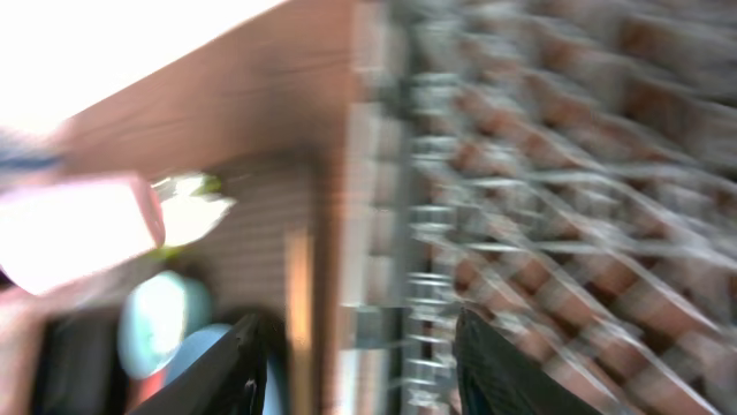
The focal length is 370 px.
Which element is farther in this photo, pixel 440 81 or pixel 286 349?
pixel 286 349

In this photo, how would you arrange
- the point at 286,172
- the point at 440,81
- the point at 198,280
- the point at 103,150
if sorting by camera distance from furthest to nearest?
the point at 103,150
the point at 198,280
the point at 286,172
the point at 440,81

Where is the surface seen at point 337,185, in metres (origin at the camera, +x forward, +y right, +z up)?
(0.427, -0.031, 0.023)

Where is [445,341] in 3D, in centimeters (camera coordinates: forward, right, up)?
(31.7, 6.8, -11.6)

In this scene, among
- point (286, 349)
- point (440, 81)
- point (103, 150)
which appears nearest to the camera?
point (440, 81)

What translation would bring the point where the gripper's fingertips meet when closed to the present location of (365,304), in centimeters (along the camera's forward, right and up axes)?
(18.2, 0.1, -3.8)

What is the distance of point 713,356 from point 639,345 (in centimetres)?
3.6

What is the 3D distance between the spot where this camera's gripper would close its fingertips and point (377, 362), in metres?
0.207

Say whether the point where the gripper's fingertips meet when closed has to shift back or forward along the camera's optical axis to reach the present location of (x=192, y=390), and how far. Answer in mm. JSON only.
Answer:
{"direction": "back", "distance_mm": 36}

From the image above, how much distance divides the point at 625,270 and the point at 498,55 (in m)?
0.210

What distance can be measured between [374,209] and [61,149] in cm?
97.9

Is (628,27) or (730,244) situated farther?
(628,27)

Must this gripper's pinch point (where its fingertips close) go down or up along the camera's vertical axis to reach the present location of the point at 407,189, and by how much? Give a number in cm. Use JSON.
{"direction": "up", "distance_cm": 4.9}

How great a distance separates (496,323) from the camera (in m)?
0.305

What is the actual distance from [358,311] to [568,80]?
0.251m

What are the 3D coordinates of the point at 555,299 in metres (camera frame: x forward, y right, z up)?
(0.283, 0.145, -0.071)

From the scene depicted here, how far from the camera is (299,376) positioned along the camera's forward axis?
0.390 meters

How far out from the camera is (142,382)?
540 mm

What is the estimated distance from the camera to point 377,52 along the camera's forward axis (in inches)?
12.39

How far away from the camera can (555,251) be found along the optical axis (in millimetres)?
285

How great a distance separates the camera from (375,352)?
283 mm

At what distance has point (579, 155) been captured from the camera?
0.286 metres

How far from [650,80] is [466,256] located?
19.0cm

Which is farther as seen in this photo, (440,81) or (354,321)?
(440,81)

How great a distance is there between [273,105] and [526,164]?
1.140 ft

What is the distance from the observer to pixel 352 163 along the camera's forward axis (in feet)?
1.380

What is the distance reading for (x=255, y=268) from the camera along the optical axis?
0.467 metres
